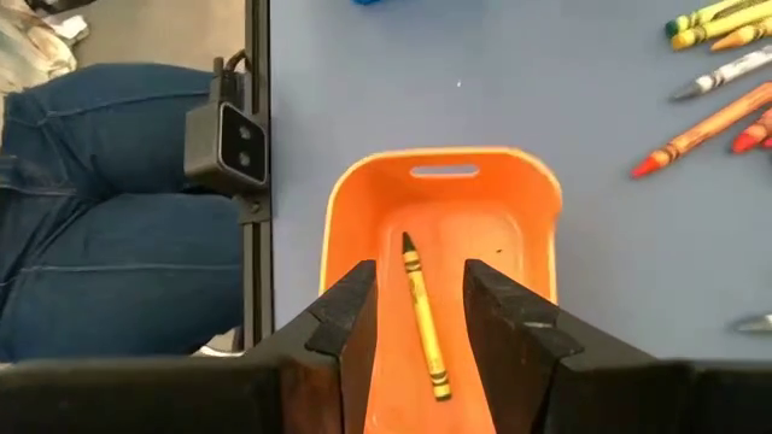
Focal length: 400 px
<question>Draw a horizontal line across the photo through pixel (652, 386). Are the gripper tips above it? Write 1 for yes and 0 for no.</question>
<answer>1</answer>
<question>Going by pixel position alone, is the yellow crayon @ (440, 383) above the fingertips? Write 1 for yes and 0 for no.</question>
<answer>0</answer>
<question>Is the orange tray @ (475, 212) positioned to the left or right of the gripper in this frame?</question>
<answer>Right</answer>
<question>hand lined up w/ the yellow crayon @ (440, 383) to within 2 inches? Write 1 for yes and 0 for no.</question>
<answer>0</answer>
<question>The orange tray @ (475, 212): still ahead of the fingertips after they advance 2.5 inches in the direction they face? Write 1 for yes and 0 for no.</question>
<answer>1</answer>
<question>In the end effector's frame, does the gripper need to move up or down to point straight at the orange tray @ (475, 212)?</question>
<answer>Down</answer>
